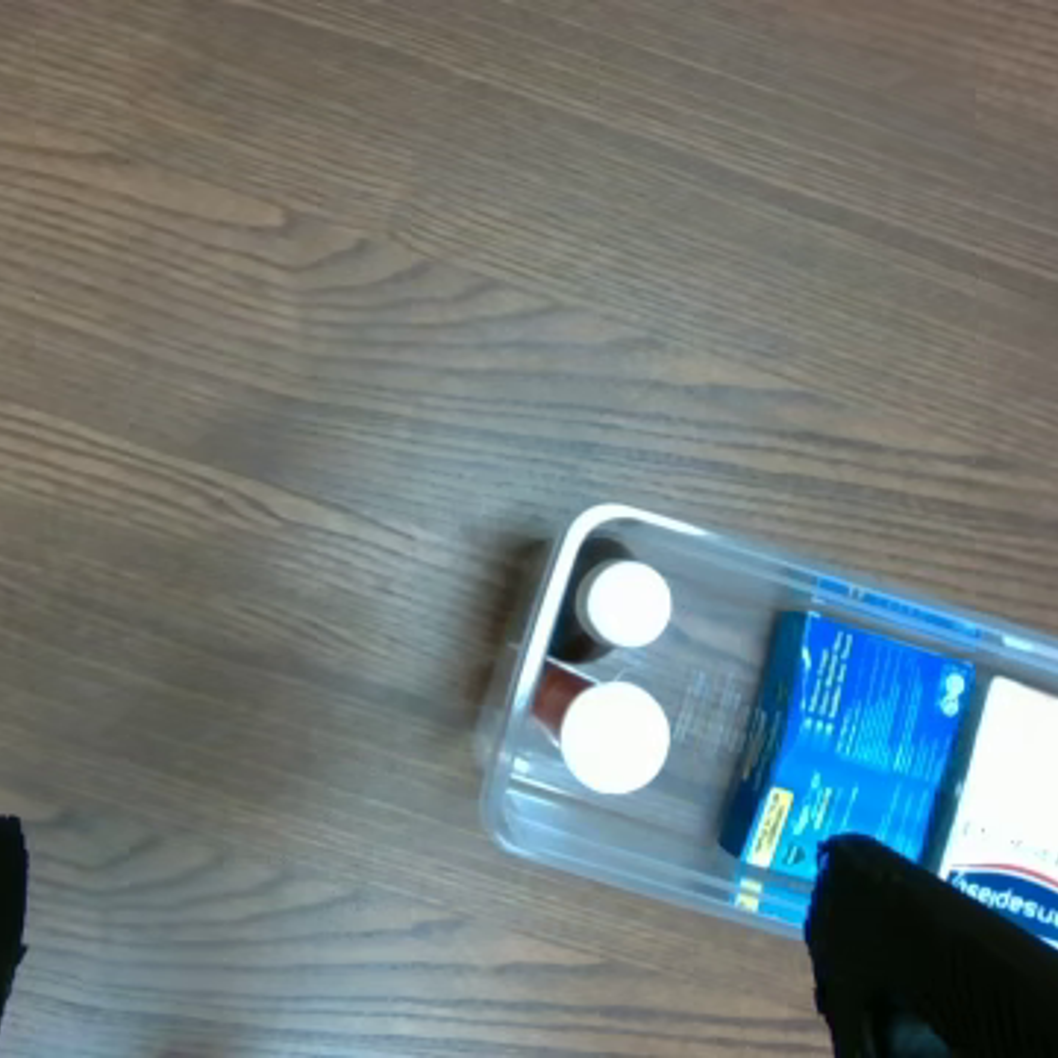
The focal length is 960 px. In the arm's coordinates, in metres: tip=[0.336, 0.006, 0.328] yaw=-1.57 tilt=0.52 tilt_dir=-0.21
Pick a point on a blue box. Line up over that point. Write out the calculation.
Blue box: pixel (859, 718)
Spot straight below the gripper: (323, 647)
Offset right in the image ≈ 0.232 m
Offset up in the image ≈ -0.027 m
Image right, in the arm's axes = (cos(yaw), sin(yaw)) = (cos(-1.57), sin(-1.57)) = (0.001, -1.000)
Image up, in the arm's axes = (-sin(yaw), cos(yaw)) = (1.000, 0.001)
Move = offset right × image right + offset up × image up = 0.232 × (0.001, -1.000) + (-0.027) × (1.000, 0.001) = (-0.027, -0.232) m
Goal = tip + move = (0.336, 0.006) + (-0.027, -0.232) = (0.309, -0.226) m
Length of the move = √((-0.027)² + (-0.232)²) = 0.234 m
Lined up to begin with (within 0.02 m)? 0.234 ≥ 0.02, so no
